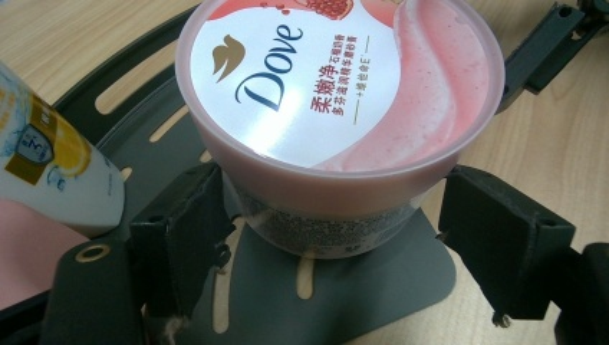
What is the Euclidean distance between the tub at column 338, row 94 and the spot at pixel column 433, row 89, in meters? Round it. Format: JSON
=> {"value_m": 0.02}
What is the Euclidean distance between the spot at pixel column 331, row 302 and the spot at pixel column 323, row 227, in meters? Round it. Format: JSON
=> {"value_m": 0.07}
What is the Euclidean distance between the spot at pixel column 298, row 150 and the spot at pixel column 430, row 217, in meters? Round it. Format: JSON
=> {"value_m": 0.12}
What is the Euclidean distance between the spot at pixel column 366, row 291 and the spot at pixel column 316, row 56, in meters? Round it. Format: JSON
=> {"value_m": 0.11}
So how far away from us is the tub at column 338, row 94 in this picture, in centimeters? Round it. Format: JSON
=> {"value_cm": 7}
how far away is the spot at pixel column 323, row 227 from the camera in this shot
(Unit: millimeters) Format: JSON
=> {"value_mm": 87}
